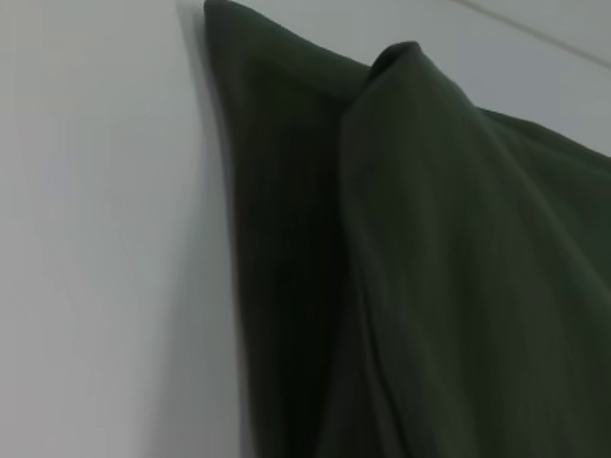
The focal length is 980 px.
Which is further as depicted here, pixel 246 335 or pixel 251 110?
pixel 251 110

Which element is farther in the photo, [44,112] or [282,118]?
[282,118]

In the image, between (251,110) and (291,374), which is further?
(251,110)

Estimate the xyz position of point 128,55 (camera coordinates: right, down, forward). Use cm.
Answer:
(-4.9, -4.8, 26.7)

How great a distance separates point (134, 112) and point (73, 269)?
5.6cm

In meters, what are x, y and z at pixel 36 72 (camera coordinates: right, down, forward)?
(-0.068, -0.040, 0.244)

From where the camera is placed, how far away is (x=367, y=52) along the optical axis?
0.338 metres

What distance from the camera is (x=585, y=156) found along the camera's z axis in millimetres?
383

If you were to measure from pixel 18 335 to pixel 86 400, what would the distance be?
0.063ft

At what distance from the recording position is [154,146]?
0.254m

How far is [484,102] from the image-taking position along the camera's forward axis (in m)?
0.364

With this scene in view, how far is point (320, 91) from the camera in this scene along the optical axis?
307 mm

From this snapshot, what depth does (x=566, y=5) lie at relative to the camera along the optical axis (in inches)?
17.79

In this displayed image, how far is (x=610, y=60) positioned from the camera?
0.446m

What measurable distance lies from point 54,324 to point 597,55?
0.311m

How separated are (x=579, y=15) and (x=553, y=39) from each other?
38 millimetres

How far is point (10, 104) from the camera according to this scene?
0.233 meters

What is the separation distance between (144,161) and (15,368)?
0.072 metres

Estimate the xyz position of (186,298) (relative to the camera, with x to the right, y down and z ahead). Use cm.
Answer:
(-2.8, 1.7, 23.2)

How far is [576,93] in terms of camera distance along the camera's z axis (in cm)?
41.1

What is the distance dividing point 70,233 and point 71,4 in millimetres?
77
